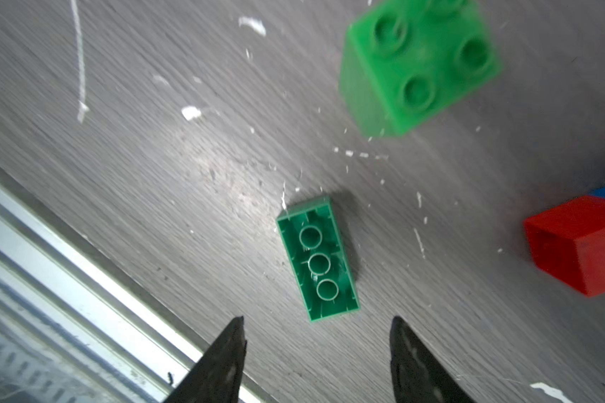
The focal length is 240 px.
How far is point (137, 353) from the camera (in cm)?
18.2
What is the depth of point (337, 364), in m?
0.17
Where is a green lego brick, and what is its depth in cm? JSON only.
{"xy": [306, 224], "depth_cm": 13.6}
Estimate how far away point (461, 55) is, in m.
0.06
